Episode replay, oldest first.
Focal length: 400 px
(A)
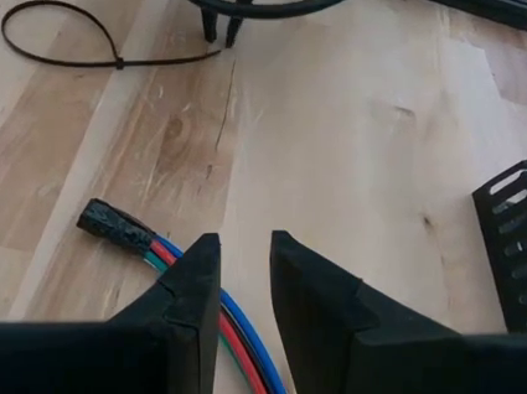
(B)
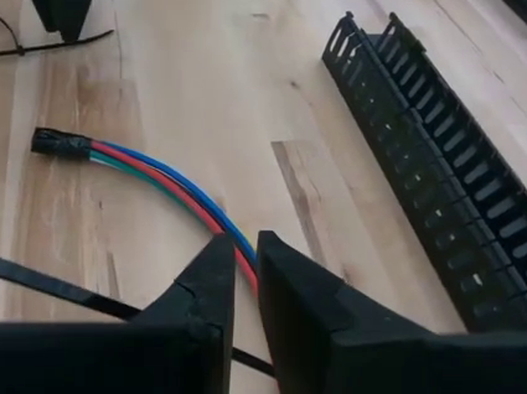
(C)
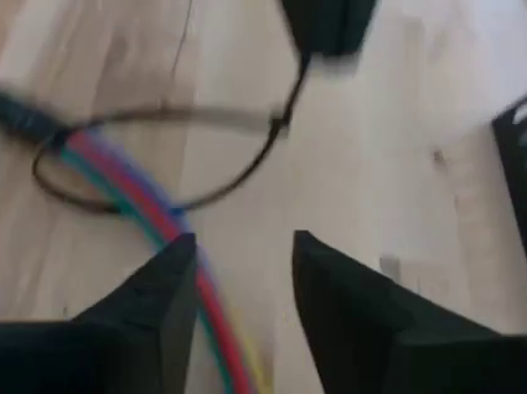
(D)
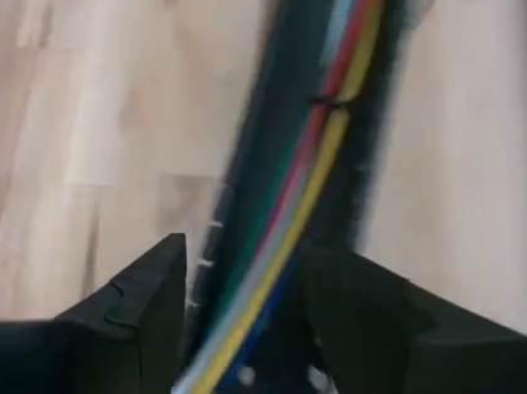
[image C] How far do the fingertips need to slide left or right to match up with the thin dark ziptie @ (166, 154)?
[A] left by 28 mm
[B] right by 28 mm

[A]

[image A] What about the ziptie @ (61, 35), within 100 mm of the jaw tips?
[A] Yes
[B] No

[B]

